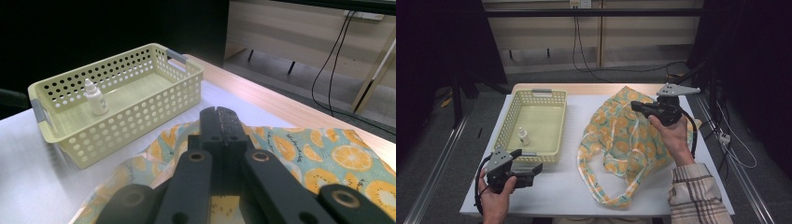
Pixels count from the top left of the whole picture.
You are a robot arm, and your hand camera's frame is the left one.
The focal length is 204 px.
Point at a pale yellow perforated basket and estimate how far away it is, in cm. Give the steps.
Position in the image: (141, 116)
Edges: (41, 131), (202, 77)
Apparent span = √((202 − 41)² + (131 − 77)²) = 170 px
Real span ≈ 28.2 cm
Depth = focal length × real span ÷ apparent span = 204 × 28.2 ÷ 170 = 33.8 cm
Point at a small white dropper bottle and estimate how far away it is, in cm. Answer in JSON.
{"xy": [94, 98], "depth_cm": 41.3}
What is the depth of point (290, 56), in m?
1.442
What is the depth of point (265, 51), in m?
1.557
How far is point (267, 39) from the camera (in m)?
1.496
